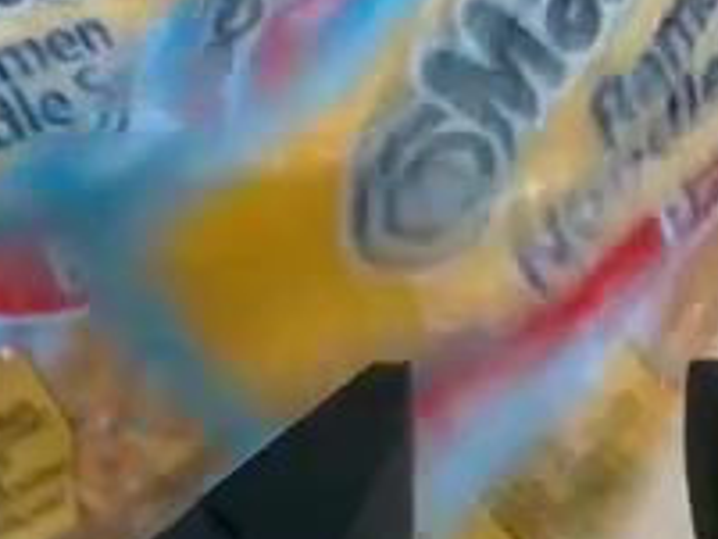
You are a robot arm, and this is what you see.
So how far away from us is the spot at pixel [12, 226] in this picture? Report lengths in cm.
Answer:
18.1 cm
i need the depth for the spot at pixel [66, 465]
Report lengths in cm.
Answer:
17.4 cm
Let me know the depth of the spot at pixel [1, 369]. Report lengths in cm.
Answer:
17.4 cm
Estimate how far the spot at pixel [1, 369] lies from the spot at pixel [12, 226] in the physical scene. Report lengths in cm.
Answer:
2.2 cm
Q: distance between the spot at pixel [66, 465] and the spot at pixel [48, 455]? Report lengths in cm.
Answer:
0.3 cm
